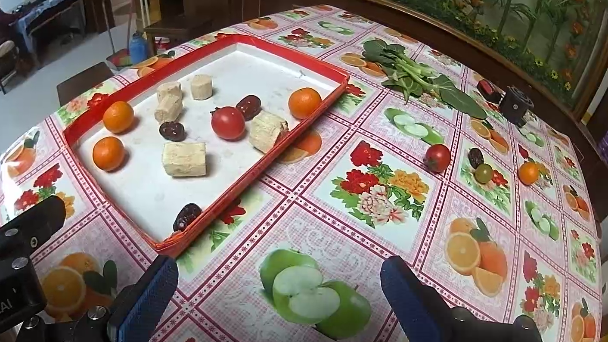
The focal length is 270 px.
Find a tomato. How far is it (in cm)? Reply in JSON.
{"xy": [227, 120], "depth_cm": 23.8}
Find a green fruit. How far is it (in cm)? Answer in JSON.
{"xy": [348, 321], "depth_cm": 16.1}
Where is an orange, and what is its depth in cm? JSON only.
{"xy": [119, 116], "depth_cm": 23.5}
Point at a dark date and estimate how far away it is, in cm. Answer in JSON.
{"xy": [191, 212], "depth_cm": 18.6}
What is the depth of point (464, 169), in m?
0.261
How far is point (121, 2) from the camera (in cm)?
292.7
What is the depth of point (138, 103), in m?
0.288
